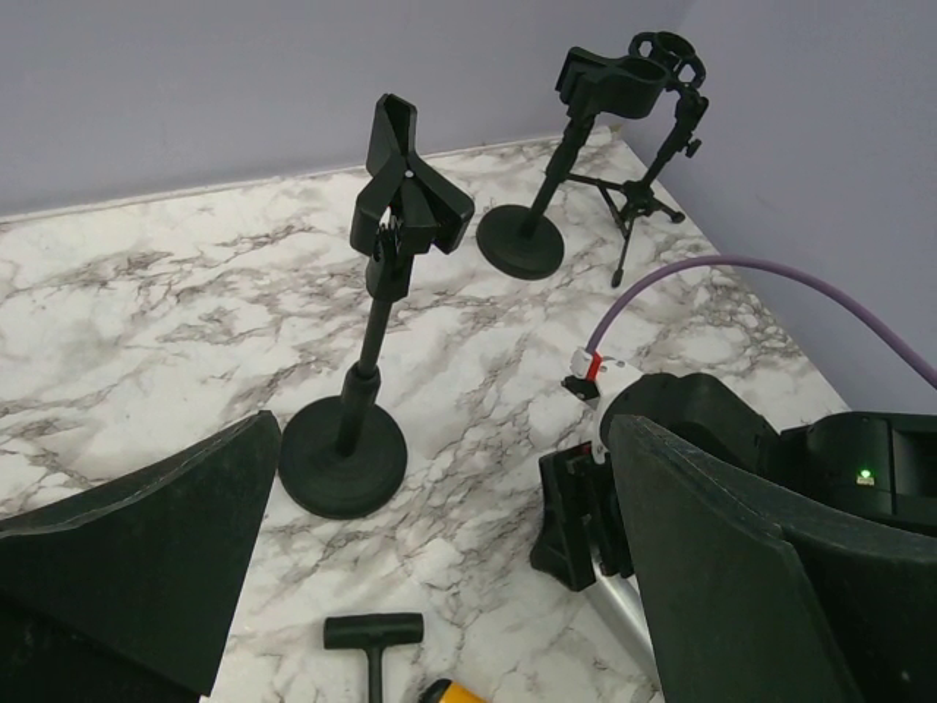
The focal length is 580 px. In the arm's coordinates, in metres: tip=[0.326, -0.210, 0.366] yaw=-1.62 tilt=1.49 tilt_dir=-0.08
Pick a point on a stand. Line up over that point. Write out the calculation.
Stand: pixel (343, 457)
Spot straight below the gripper: (332, 638)
Gap right in the picture: about -0.009 m
Gap up in the picture: about 0.139 m
Picture right, in the arm's axes = (cos(yaw), sin(yaw)) = (cos(-1.62), sin(-1.62)) = (-0.049, -0.999)
Picture up, in the arm's axes = (-sin(yaw), cos(yaw)) = (0.999, -0.049)
Move = gap right * picture right + gap up * picture up = -0.009 * (-0.049, -0.999) + 0.139 * (0.999, -0.049) = (0.139, 0.002) m
Target = tip + move = (0.326, -0.210) + (0.139, 0.002) = (0.465, -0.208) m
Length of the move = sqrt(0.139^2 + 0.002^2) = 0.139 m
Lined up already (within 0.02 m)? 0.139 >= 0.02, so no
